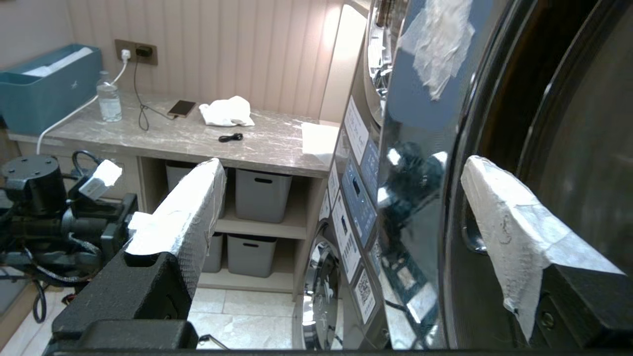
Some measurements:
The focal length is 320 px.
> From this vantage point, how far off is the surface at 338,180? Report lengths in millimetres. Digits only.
1022
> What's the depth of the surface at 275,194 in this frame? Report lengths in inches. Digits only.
56.4
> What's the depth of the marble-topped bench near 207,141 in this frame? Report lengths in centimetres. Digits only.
127.9
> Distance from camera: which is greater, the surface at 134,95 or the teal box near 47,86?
surface at 134,95
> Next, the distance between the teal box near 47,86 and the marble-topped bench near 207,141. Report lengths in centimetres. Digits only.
55.6
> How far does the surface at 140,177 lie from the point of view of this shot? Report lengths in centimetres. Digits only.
123.5
